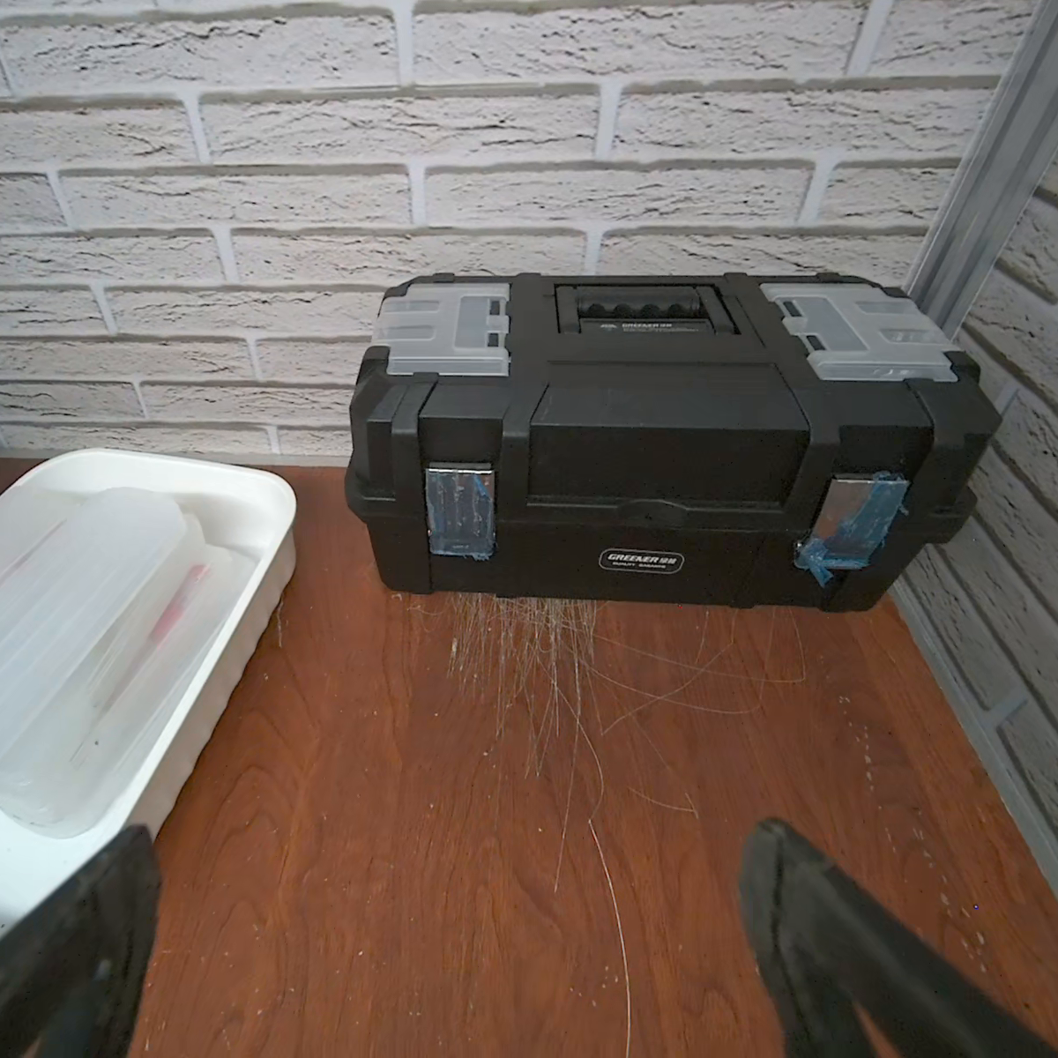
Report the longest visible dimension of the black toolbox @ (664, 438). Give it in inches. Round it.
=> I'd guess 15 in.
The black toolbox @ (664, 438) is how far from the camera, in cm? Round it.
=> The depth is 36 cm.
